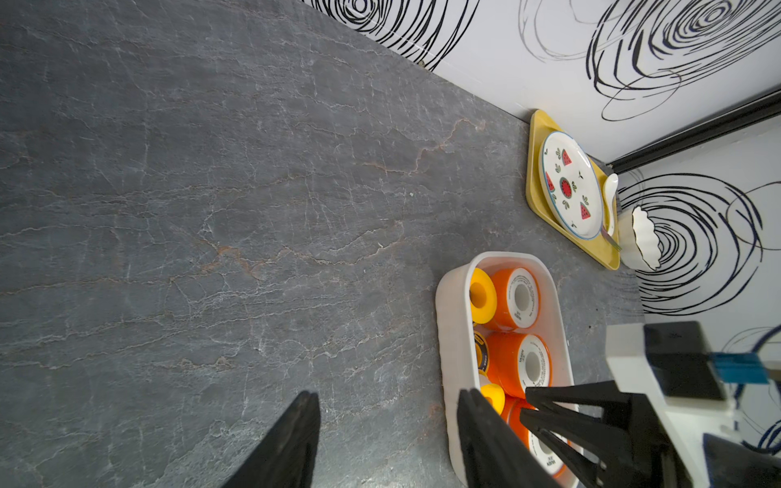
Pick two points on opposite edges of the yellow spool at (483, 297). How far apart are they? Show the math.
Actual span ≈ 5.6 cm
Opposite edges: (483, 271), (483, 323)
Span in the image = 323 − 271 = 52 px
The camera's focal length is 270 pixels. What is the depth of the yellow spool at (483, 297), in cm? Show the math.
Distance = focal length × actual span ÷ span in the image = 270 × 5.6 ÷ 52 = 29.1 cm
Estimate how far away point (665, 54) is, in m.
0.45
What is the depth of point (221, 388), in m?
0.21
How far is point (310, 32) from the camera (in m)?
0.32
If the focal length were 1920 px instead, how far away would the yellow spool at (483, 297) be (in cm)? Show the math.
Distance = focal length × actual span ÷ span in the image = 1920 × 5.6 ÷ 52 = 206.8 cm
